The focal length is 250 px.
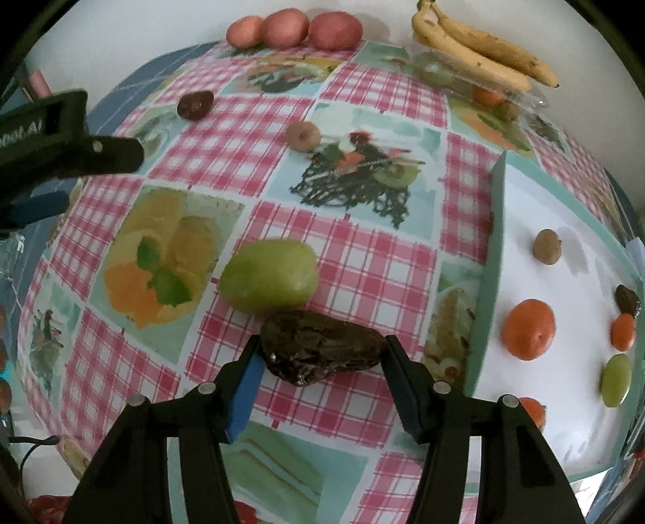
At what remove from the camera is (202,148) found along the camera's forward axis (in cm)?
17.7

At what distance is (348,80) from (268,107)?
9.5cm

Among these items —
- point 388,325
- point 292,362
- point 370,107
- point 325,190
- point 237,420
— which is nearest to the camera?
point 237,420

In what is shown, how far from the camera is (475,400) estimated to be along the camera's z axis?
0.068 metres

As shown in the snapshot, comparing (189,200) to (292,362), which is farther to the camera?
(189,200)

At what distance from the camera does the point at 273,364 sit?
0.329ft

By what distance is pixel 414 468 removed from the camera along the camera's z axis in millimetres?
103

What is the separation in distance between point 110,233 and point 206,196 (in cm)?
10.1

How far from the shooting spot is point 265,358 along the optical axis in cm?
10.3

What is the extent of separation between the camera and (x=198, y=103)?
0.563 ft

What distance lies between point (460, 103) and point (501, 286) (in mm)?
215

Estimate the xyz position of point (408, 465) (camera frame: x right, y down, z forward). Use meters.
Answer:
(0.050, 0.107, 0.104)

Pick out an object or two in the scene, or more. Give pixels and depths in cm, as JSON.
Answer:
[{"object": "orange fruit", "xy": [528, 329], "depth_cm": 9.7}, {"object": "dark wrinkled date", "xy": [322, 354], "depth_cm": 9.9}, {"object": "green grape-like fruit", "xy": [269, 274], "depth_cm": 11.2}]

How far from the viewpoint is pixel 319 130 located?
16.1 cm

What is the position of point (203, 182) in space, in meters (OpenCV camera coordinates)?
(-0.090, -0.072, 0.164)

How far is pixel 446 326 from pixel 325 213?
0.332 ft

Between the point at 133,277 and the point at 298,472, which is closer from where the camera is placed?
the point at 298,472

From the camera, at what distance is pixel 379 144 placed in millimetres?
170
